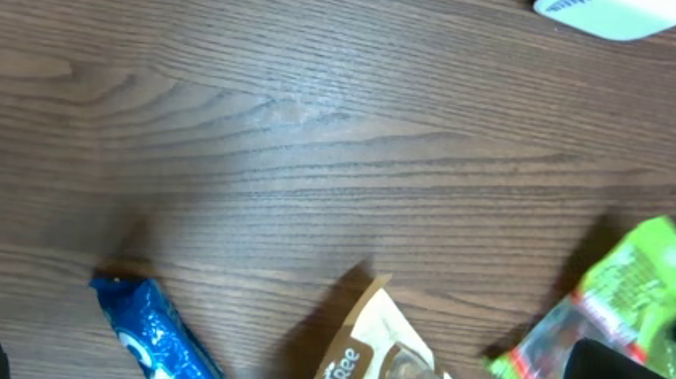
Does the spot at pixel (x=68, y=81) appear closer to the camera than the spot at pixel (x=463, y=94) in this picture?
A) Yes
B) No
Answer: A)
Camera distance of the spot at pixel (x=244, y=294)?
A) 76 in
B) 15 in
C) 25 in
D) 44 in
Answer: B)
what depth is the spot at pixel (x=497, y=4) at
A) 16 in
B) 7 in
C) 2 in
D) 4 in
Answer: A)
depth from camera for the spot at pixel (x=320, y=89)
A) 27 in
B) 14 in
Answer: B)
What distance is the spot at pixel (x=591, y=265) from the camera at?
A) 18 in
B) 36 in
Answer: A)
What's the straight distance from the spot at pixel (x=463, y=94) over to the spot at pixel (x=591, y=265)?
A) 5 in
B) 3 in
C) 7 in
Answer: C)
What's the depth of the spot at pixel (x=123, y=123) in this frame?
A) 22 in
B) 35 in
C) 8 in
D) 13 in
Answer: D)
